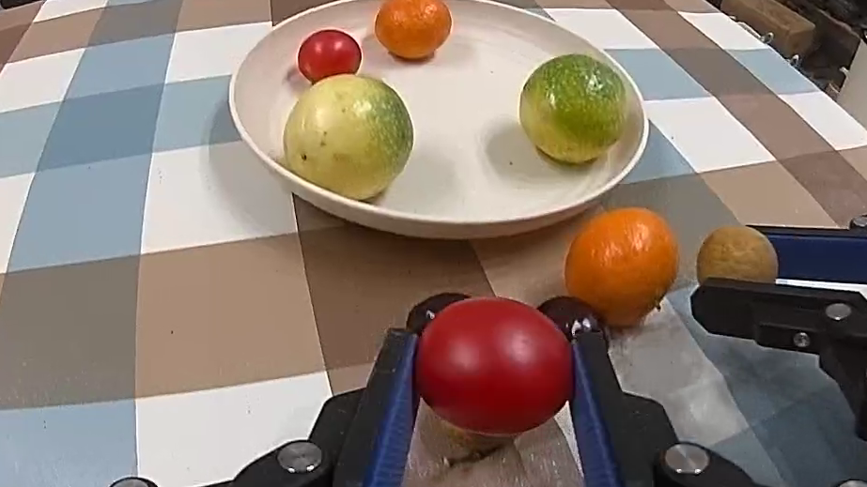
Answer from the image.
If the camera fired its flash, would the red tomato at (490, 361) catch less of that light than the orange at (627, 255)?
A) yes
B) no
B
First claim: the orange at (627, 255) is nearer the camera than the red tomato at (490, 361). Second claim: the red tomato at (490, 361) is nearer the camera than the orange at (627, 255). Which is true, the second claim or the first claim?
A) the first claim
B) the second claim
B
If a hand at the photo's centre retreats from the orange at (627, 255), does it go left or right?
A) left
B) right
A
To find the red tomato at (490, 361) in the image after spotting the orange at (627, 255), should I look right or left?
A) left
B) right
A
